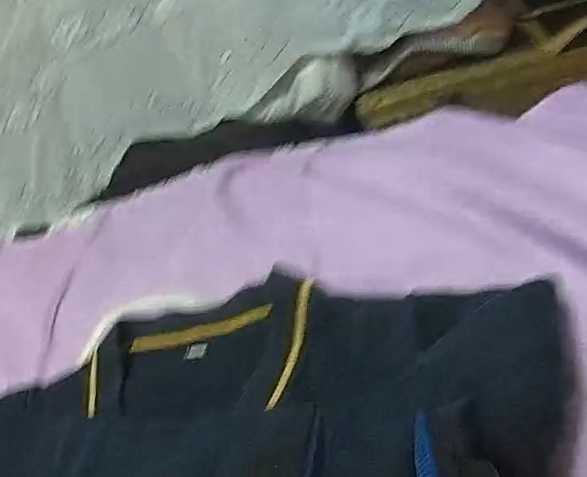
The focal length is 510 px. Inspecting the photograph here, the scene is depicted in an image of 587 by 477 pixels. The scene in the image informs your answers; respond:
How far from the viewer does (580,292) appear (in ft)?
0.624

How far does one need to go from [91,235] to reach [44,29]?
0.259 metres

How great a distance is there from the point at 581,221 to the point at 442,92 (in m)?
0.277

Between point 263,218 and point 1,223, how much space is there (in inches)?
19.75

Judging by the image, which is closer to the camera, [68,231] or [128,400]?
[128,400]

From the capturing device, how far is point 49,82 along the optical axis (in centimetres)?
52.6

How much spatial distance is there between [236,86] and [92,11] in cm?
19.0

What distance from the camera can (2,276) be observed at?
0.466 metres

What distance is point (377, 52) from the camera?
46.5 cm

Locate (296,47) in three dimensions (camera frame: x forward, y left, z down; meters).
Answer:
(0.470, 0.001, -0.188)

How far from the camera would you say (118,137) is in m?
0.559

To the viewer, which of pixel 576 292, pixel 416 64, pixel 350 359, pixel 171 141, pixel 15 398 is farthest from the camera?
pixel 171 141

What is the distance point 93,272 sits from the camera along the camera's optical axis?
39.6 cm

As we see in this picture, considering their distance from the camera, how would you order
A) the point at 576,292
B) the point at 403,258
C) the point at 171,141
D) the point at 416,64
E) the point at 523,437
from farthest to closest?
the point at 171,141 → the point at 416,64 → the point at 403,258 → the point at 576,292 → the point at 523,437

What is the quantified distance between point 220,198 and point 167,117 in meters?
0.221

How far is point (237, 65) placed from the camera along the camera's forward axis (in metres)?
0.494

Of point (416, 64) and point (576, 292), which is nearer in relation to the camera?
point (576, 292)

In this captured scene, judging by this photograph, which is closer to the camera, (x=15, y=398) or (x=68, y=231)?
(x=15, y=398)

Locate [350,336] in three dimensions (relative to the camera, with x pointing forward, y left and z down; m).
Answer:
(0.231, -0.026, 0.046)

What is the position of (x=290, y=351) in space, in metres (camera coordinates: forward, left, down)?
(0.243, 0.002, 0.055)

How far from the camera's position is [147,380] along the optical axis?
28.1 centimetres

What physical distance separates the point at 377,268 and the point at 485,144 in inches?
3.88

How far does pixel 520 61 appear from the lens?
42.7 cm
